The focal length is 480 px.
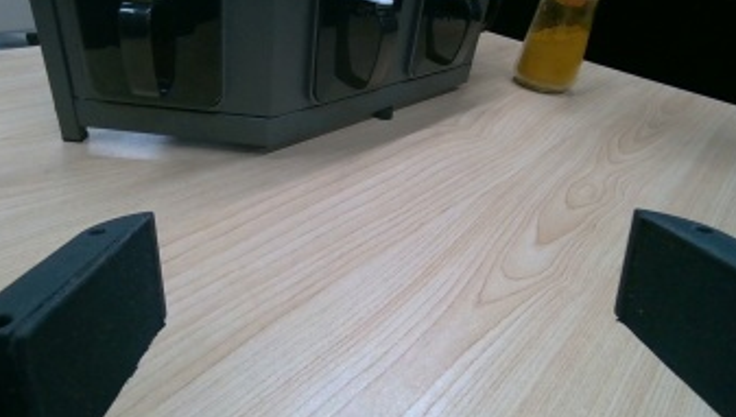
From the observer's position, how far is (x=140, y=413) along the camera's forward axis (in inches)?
6.44

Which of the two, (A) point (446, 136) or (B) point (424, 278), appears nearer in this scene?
(B) point (424, 278)

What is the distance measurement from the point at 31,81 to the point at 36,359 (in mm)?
438

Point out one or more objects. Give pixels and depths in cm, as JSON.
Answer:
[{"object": "spice jar", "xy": [564, 16], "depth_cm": 50.2}]

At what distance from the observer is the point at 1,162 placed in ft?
0.920

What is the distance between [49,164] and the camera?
28.7 cm

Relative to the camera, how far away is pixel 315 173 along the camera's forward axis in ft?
1.057

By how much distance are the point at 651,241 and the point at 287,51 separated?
0.261 meters

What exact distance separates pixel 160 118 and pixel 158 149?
21mm

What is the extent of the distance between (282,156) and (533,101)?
1.042 ft

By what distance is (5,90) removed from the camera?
371 mm

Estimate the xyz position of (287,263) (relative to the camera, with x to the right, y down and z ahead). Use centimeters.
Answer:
(-4.2, 2.8, 24.3)

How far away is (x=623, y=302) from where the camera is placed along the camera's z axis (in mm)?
101

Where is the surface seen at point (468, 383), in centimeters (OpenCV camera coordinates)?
(4.1, 7.2, 19.8)

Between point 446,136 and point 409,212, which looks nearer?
point 409,212

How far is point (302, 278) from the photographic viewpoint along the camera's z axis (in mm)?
235

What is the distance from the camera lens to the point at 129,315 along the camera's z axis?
0.262 feet
